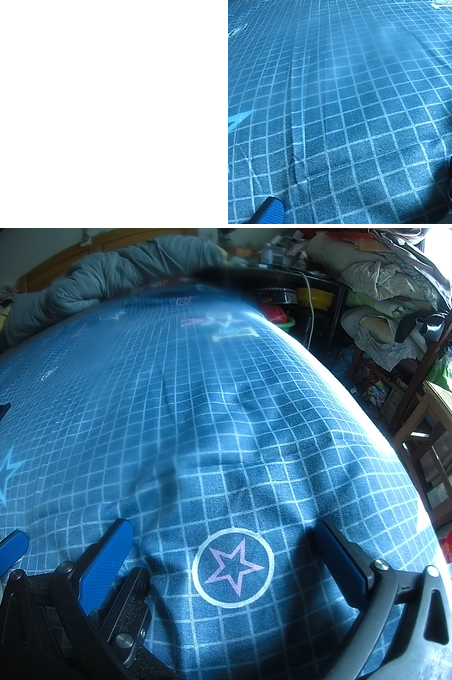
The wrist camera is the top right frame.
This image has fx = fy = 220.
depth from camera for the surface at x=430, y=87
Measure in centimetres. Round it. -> 17 centimetres
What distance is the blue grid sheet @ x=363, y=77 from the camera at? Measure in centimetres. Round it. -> 19 centimetres
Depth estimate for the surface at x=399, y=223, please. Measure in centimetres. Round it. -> 11 centimetres
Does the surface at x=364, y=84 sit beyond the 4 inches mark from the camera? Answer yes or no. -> yes
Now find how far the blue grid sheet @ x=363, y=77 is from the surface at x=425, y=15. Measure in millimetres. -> 158 millimetres
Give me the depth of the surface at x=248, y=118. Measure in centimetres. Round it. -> 17 centimetres
